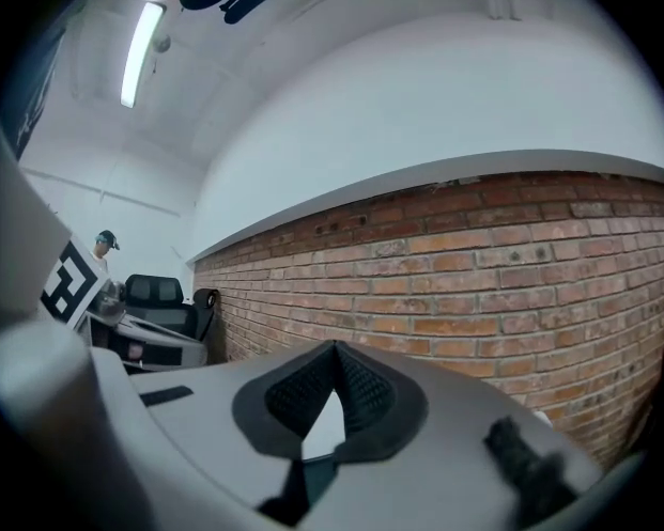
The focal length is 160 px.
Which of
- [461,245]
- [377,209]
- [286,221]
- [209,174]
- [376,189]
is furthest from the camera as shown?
[209,174]

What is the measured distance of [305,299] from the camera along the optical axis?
65.4cm

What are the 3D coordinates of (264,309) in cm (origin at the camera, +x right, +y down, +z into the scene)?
(-35.3, 23.0, 80.4)

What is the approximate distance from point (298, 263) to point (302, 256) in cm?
3.2

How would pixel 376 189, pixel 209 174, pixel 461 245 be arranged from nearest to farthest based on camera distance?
pixel 461 245, pixel 376 189, pixel 209 174

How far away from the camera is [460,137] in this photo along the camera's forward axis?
0.881 ft

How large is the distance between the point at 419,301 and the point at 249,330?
0.906 metres

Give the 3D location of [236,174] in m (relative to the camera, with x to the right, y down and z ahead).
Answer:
(-0.728, -0.689, 1.040)

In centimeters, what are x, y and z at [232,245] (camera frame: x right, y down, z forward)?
(-78.6, -15.8, 116.6)

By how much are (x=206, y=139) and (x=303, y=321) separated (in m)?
2.880

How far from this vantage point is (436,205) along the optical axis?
1.378 feet

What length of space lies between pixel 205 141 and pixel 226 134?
410 millimetres

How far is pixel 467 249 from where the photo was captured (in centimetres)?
36.1

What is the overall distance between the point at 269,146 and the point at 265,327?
102.1cm

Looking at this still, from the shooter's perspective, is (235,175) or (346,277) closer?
(346,277)

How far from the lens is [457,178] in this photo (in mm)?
356

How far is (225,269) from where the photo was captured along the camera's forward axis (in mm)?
1198

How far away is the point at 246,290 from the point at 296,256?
475 millimetres

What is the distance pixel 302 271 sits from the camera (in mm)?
685

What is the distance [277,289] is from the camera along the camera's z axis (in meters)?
0.763

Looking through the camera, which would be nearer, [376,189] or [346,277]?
[376,189]

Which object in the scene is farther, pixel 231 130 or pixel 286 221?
pixel 231 130

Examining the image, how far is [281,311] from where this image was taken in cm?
72.5
